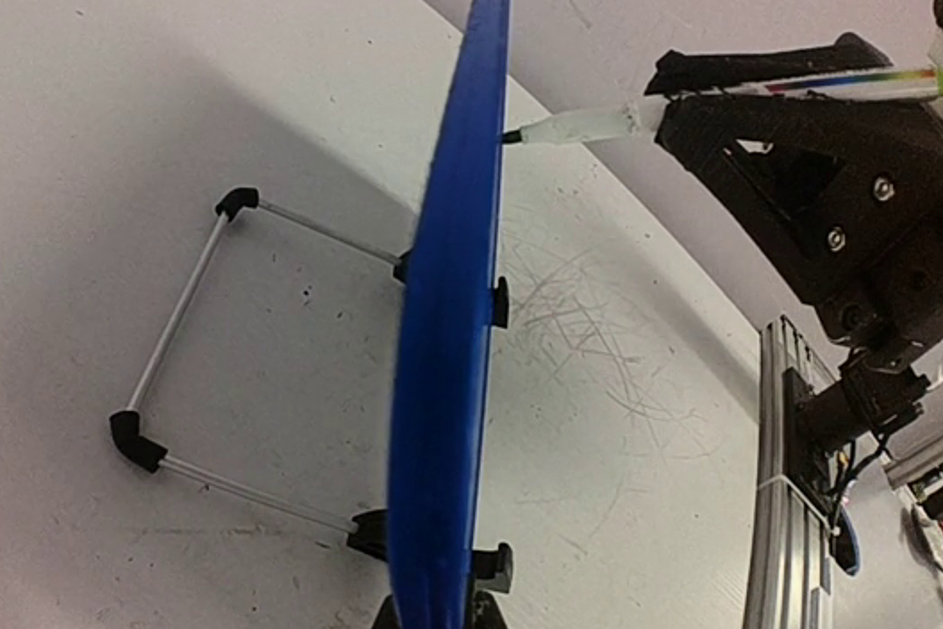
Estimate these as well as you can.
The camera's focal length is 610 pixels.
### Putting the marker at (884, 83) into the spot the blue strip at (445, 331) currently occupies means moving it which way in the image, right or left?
left

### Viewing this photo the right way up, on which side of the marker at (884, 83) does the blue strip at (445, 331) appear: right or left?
left

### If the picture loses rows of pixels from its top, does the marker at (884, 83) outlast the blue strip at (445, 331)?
no

